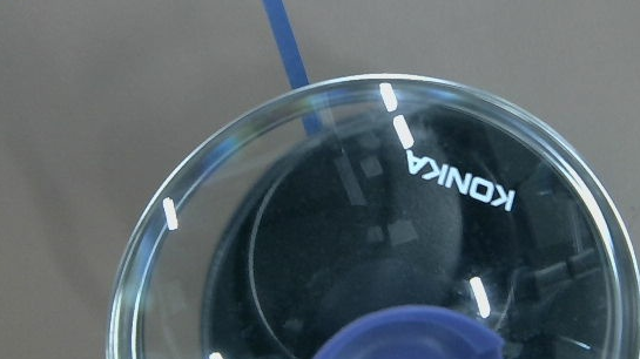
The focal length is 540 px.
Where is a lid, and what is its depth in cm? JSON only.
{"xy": [335, 228], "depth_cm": 23.7}
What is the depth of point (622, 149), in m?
0.324
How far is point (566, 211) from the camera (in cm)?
22.1
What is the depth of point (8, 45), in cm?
27.2
